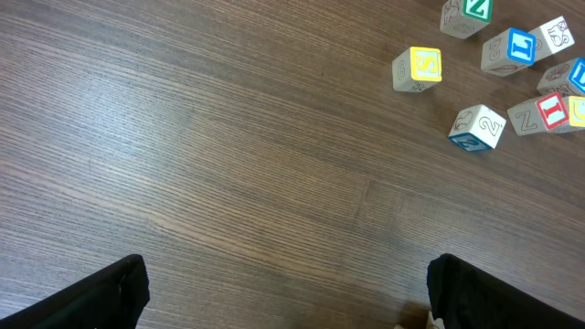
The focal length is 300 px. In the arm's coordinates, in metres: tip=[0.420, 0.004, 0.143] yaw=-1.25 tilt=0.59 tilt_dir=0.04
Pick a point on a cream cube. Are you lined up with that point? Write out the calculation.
Cream cube: pixel (478, 126)
Spot straight below the gripper: (258, 225)
Gap right in the image ≈ 0.188 m
Gap up in the image ≈ 0.087 m
Image right, in the arm's axes = (cos(yaw), sin(yaw)) = (cos(-1.25), sin(-1.25)) = (0.315, -0.949)
Image up, in the arm's axes = (-sin(yaw), cos(yaw)) = (0.949, 0.315)
Move = gap right * image right + gap up * image up = 0.188 * (0.315, -0.949) + 0.087 * (0.949, 0.315) = (0.142, -0.151) m
Target = tip + move = (0.420, 0.004) + (0.142, -0.151) = (0.562, -0.147) m
Distance to move = sqrt(0.142^2 + (-0.151)^2) = 0.207 m
Lined up (within 0.02 m)? 0.207 >= 0.02, so no
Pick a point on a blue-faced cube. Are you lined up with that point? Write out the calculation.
Blue-faced cube: pixel (508, 55)
Spot straight below the gripper: (258, 225)
Gap right in the image ≈ 0.224 m
Gap up in the image ≈ 0.156 m
Image right, in the arm's axes = (cos(yaw), sin(yaw)) = (cos(-1.25), sin(-1.25)) = (0.315, -0.949)
Image up, in the arm's axes = (-sin(yaw), cos(yaw)) = (0.949, 0.315)
Move = gap right * image right + gap up * image up = 0.224 * (0.315, -0.949) + 0.156 * (0.949, 0.315) = (0.219, -0.163) m
Target = tip + move = (0.420, 0.004) + (0.219, -0.163) = (0.639, -0.159) m
Distance to move = sqrt(0.219^2 + (-0.163)^2) = 0.273 m
Lined up (within 0.02 m)? 0.273 >= 0.02, so no
